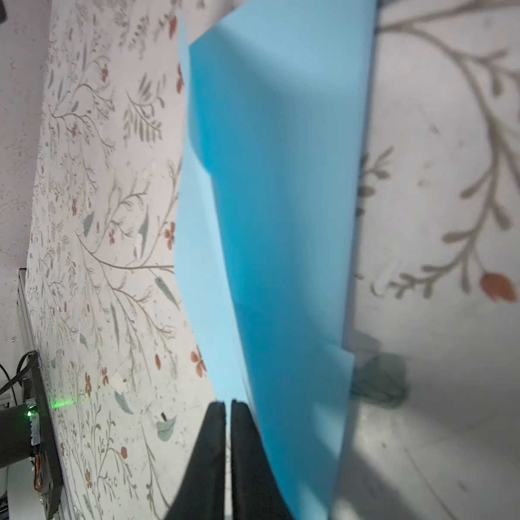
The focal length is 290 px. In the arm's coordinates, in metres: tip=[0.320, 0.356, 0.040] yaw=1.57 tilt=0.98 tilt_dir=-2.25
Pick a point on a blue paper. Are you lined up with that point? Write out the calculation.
Blue paper: at (275, 71)
Where the gripper would land, going straight down: (262, 403)
Error right in the picture: about 0.016 m
Error up in the picture: about 0.108 m
Picture right, in the arm's axes = (cos(yaw), sin(yaw)) = (cos(1.57), sin(1.57)) = (0.001, 1.000)
Picture up, in the arm's axes = (-sin(yaw), cos(yaw)) = (-1.000, 0.001)
Move = error right * picture right + error up * picture up = 0.016 * (0.001, 1.000) + 0.108 * (-1.000, 0.001) = (-0.108, 0.016) m
New position = tip + move = (0.320, 0.356) + (-0.108, 0.016) = (0.212, 0.372) m
Distance to move = sqrt((-0.108)^2 + 0.016^2) = 0.109 m
Lined up (within 0.02 m)? 0.109 >= 0.02, so no
